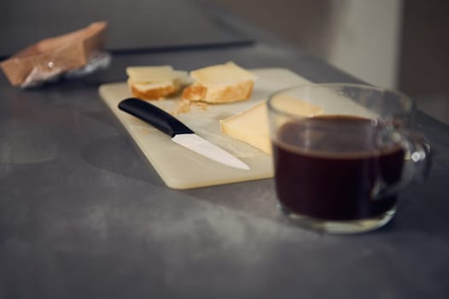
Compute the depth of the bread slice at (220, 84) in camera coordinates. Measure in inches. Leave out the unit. 39.4
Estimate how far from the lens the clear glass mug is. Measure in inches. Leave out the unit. 27.5
